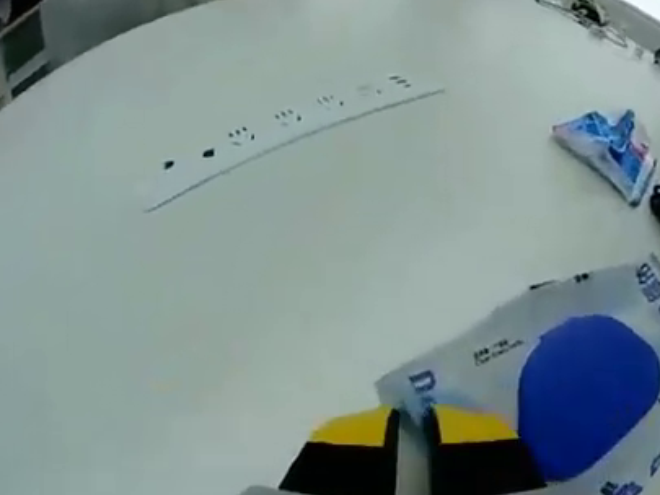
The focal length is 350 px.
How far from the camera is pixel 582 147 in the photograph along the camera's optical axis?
0.781 feet

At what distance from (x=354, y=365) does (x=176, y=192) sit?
6.62 inches

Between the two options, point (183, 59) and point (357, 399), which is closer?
point (357, 399)

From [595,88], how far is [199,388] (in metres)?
0.612

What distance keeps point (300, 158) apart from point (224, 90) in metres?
0.147

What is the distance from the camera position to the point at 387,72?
0.330 m

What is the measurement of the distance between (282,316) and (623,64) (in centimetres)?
97.1

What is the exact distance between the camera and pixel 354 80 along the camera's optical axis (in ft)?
1.039

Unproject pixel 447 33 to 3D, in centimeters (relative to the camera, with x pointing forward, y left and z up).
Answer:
(43.6, -16.0, 33.5)

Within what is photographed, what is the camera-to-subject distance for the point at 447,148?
250 mm

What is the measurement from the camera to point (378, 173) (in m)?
0.232

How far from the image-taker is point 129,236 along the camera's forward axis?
20.5cm

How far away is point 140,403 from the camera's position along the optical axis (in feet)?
0.470

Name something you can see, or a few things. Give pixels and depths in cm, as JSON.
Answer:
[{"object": "blue-dot plastic pouch", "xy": [584, 393], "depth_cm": 12.3}]

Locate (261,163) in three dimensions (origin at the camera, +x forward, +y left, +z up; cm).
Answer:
(24.0, 5.1, 5.9)

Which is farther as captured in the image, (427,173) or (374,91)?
(374,91)

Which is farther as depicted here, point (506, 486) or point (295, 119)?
point (295, 119)

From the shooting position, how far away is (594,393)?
0.122 metres
